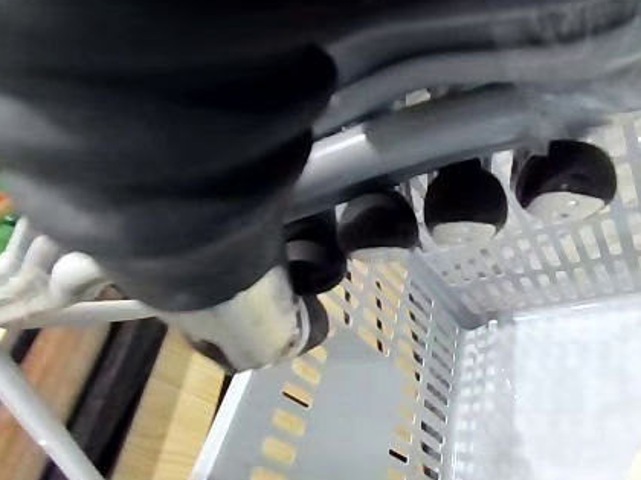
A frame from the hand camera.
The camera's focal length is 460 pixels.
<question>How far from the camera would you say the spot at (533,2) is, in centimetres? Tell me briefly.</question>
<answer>Roughly 6.5 cm.</answer>
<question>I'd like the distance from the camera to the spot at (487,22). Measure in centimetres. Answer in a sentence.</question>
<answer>The spot at (487,22) sits about 6.8 cm away.</answer>
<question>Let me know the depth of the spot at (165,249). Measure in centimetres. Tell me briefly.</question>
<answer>About 6.8 cm.</answer>
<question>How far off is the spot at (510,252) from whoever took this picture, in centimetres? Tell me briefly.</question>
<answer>Somewhere near 33.4 cm.</answer>
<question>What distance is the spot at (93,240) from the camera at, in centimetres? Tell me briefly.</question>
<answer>Maybe 6.6 cm.</answer>
